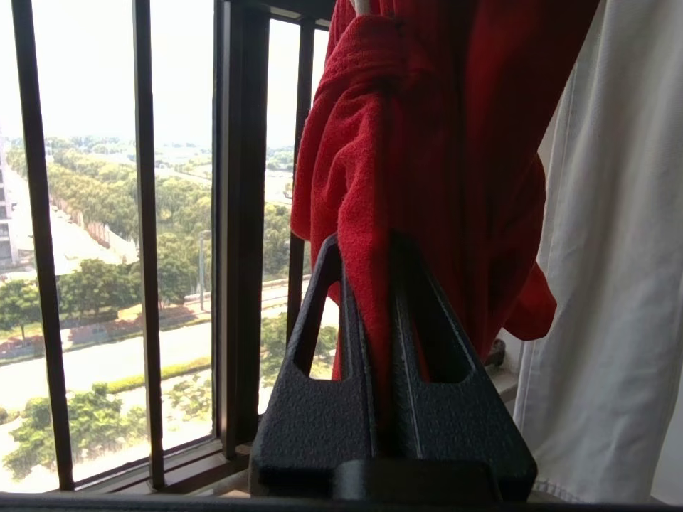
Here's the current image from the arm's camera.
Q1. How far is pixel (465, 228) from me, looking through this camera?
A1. 127 mm.

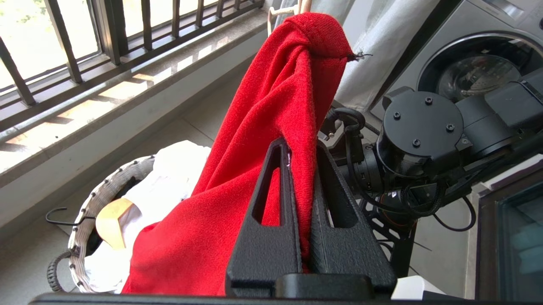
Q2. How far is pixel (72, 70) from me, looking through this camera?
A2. 746 mm.

